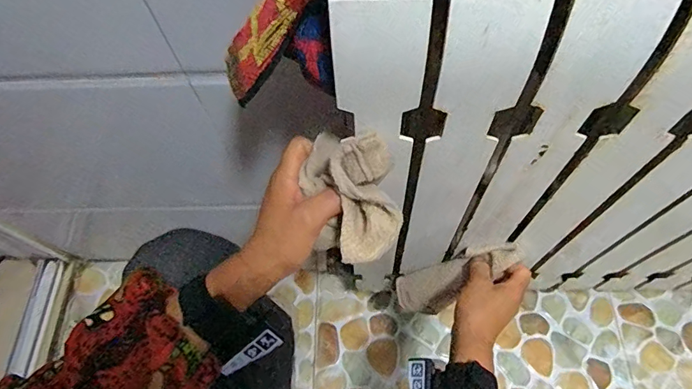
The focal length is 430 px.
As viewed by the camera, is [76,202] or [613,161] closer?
[613,161]

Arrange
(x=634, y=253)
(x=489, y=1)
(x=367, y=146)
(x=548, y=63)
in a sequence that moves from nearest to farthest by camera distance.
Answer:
(x=489, y=1) < (x=548, y=63) < (x=367, y=146) < (x=634, y=253)

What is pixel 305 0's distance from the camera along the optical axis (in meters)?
0.256

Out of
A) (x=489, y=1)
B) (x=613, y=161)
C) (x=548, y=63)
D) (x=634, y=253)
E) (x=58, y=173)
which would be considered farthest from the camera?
(x=58, y=173)

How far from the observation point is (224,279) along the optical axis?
367 mm

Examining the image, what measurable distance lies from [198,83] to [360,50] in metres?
0.230

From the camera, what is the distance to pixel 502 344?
2.724 ft

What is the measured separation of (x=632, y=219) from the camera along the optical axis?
1.572 feet

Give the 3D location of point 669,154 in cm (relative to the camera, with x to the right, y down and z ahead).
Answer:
(26.9, -3.4, 35.8)

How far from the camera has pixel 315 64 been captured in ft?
0.981

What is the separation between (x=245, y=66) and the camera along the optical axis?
297 millimetres

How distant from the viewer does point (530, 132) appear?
339mm

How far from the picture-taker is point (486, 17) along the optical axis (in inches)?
9.87

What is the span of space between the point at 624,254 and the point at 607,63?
1.343 ft

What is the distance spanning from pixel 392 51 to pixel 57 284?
0.938 meters

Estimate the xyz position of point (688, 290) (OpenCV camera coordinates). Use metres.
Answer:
(0.669, 0.187, 0.837)

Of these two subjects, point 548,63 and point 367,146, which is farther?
point 367,146

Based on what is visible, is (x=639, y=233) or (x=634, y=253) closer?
(x=639, y=233)

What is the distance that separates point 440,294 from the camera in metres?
0.602

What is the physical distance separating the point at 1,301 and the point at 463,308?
3.045 ft

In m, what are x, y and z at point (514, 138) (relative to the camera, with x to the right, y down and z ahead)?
(0.136, -0.045, 0.348)

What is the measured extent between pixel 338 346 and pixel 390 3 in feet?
2.345

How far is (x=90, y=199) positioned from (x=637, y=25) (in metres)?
0.945
